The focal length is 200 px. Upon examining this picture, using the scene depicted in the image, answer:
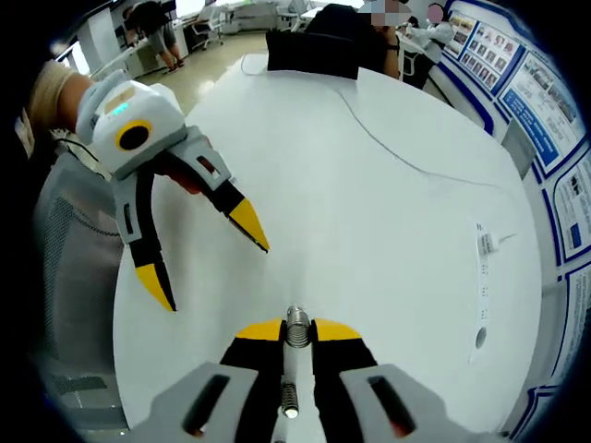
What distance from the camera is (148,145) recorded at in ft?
0.331

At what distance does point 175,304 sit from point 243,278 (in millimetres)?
91

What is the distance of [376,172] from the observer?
0.266m

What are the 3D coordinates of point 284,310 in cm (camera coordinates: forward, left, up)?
(19.3, 1.5, -8.7)

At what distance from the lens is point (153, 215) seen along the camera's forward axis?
8.45 inches

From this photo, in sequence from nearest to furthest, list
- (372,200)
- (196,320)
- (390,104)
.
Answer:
(196,320) < (372,200) < (390,104)

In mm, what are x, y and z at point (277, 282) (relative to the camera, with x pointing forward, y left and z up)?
(203, 23, -59)

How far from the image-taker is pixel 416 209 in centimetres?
25.1

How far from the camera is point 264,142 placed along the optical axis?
10.54 inches

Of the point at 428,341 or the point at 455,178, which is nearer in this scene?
the point at 428,341

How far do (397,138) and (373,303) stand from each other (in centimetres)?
28.9

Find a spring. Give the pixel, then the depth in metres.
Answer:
(295, 324), 0.109 metres

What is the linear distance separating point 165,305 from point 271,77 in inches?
18.50

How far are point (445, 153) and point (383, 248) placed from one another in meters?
0.295

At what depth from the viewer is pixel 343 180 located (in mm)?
255

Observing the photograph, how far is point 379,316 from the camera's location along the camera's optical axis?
7.78 inches

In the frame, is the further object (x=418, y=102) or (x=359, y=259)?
(x=418, y=102)

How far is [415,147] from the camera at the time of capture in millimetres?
301
